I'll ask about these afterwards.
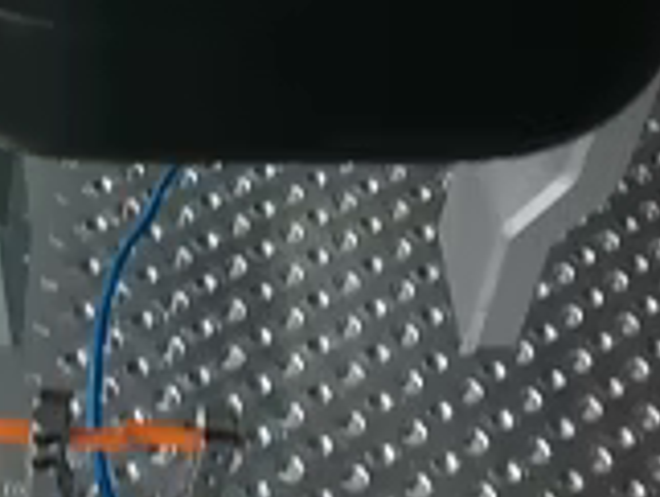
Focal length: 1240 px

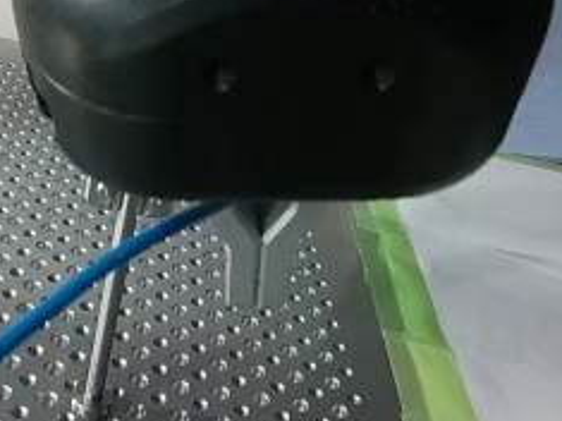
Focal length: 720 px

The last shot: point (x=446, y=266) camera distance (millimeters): 529
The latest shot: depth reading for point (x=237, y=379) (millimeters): 358
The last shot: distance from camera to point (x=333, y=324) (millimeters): 424
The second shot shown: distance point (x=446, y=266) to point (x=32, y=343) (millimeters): 305
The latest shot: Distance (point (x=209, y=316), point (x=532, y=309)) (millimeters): 241
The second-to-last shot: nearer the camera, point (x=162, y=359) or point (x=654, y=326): point (x=162, y=359)
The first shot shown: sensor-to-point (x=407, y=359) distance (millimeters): 426
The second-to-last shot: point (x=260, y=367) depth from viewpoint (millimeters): 408
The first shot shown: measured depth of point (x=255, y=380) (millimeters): 406
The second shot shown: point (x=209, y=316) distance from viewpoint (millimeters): 395
